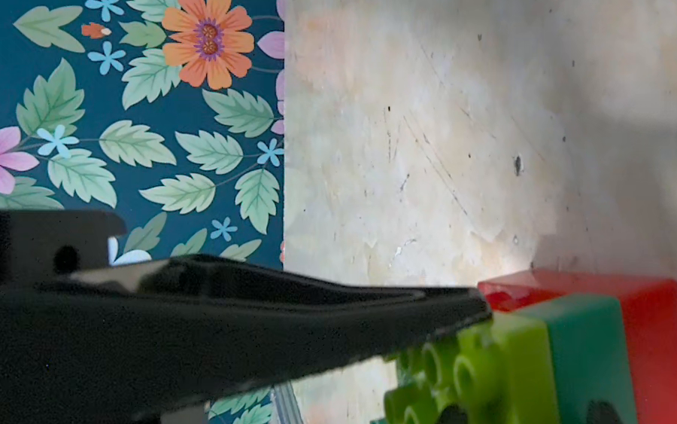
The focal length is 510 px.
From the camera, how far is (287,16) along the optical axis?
1.754 feet

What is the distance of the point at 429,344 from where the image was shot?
0.376 ft

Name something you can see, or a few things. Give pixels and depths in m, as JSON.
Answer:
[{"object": "red brick", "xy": [657, 329], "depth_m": 0.097}]

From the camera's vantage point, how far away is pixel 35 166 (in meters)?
0.672

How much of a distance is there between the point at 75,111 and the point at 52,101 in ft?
0.068

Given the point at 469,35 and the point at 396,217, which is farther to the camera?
the point at 396,217

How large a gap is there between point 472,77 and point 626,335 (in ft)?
0.378

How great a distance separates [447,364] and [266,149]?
0.597m

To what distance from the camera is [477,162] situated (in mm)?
186

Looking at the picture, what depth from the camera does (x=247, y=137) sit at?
0.695 m

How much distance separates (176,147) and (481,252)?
560 mm

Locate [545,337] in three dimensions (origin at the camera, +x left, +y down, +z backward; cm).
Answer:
(-3.9, 2.2, -9.2)

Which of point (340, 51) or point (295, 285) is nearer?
point (295, 285)

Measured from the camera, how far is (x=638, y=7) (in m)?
0.103

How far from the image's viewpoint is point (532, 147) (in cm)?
15.0

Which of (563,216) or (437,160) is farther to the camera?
(437,160)

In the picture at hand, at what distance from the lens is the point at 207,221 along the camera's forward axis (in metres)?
0.721

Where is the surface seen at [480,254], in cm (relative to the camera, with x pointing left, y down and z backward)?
(-5.4, 1.6, -18.9)
